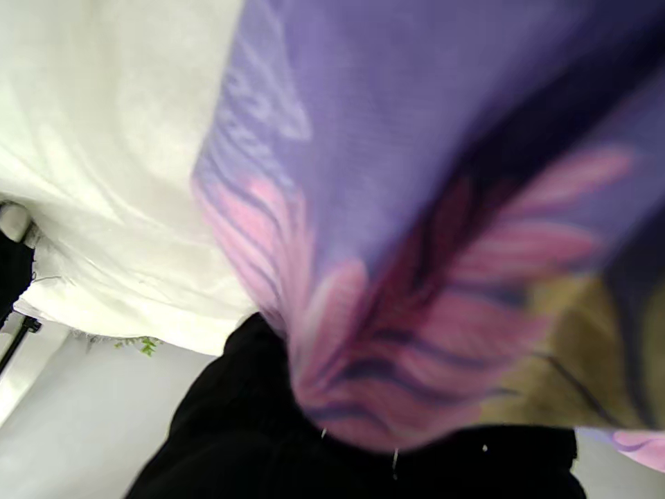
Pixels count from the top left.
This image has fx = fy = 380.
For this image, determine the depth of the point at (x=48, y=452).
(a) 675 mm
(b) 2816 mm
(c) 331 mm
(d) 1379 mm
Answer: (a)
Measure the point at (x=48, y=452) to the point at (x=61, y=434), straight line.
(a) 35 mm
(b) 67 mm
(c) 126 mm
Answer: (a)
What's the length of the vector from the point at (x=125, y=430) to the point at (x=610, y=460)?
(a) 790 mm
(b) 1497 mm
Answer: (a)
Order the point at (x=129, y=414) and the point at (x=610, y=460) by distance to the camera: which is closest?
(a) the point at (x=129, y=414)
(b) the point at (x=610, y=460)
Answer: (b)
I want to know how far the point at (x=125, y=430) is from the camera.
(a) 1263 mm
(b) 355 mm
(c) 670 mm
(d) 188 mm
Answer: (c)
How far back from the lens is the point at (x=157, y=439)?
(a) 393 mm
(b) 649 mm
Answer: (b)
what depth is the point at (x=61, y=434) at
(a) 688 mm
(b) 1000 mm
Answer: (a)
